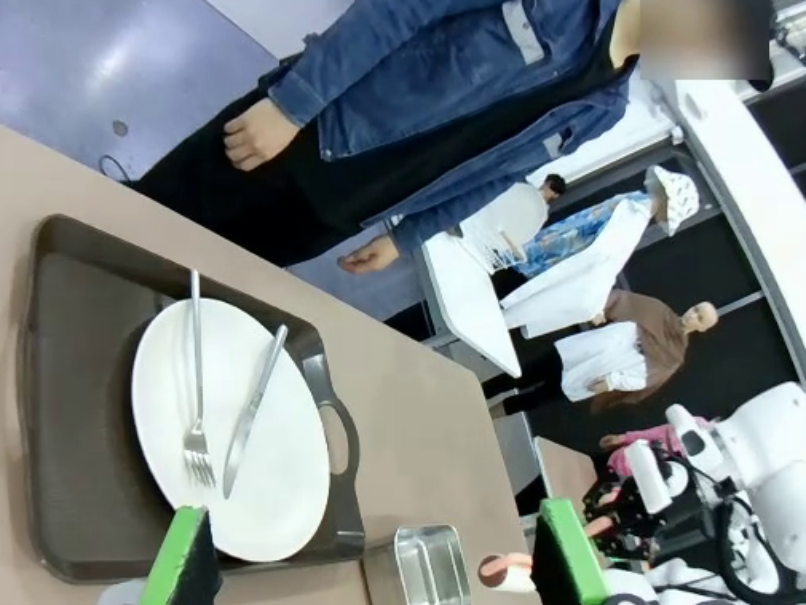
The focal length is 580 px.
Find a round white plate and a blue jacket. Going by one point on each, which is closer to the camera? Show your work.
Round white plate: at (270, 516), depth ≈ 52.2 cm
Blue jacket: at (441, 40), depth ≈ 70.3 cm
Comparison: 52.2 < 70.3
Closer: round white plate
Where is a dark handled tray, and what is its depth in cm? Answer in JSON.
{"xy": [101, 514], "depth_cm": 38.3}
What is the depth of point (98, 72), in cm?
176.3
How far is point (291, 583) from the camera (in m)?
0.530
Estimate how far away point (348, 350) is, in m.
0.818
